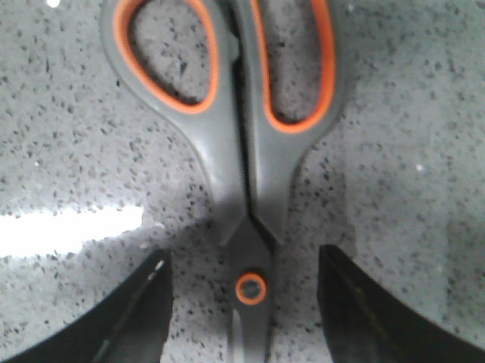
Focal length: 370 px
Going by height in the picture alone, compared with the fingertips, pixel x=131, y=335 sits lower.
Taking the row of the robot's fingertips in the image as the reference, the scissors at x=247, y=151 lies above it.
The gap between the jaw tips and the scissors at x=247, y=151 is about 0.040 metres.
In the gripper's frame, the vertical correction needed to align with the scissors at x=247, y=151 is 0.034 metres up.
